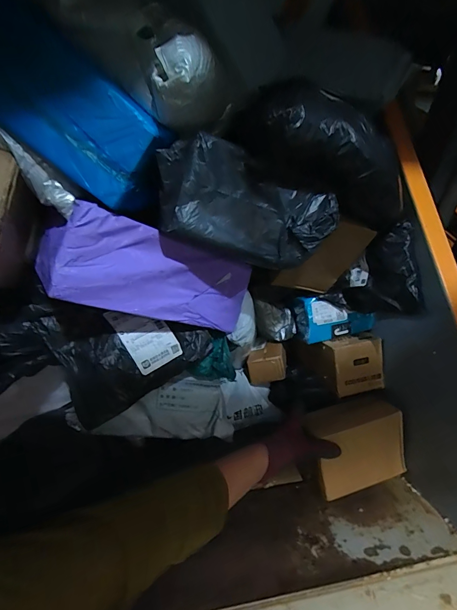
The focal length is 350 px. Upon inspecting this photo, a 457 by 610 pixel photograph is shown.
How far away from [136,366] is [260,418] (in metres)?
0.297

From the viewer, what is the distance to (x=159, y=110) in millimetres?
382

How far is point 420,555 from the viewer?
0.470m

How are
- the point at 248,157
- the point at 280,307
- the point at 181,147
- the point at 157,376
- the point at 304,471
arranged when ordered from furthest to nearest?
1. the point at 280,307
2. the point at 304,471
3. the point at 157,376
4. the point at 248,157
5. the point at 181,147

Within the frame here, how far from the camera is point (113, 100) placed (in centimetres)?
39.2

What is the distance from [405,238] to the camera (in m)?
0.531

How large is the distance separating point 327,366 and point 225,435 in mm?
246

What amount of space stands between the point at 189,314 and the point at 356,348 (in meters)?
0.313

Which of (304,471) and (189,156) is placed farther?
(304,471)

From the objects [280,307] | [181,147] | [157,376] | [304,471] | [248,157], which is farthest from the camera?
[280,307]

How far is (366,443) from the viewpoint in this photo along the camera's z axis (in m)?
0.573

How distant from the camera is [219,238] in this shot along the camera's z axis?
1.505 ft

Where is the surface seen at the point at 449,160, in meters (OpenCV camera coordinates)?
(0.375, -0.244, 0.586)

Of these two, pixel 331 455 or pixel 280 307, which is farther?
pixel 280 307

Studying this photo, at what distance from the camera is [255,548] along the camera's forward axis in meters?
0.485

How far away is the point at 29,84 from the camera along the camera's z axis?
0.526 meters

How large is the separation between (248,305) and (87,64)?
0.439 meters

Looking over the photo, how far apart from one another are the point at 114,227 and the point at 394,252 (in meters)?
0.417

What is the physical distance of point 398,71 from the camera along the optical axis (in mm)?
519

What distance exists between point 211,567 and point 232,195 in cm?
49.1

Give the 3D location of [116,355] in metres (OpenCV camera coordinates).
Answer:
(-0.168, 0.076, 0.520)

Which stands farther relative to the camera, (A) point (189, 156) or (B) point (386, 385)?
(B) point (386, 385)

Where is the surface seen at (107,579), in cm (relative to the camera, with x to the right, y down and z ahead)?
(-10.1, 22.9, 28.8)
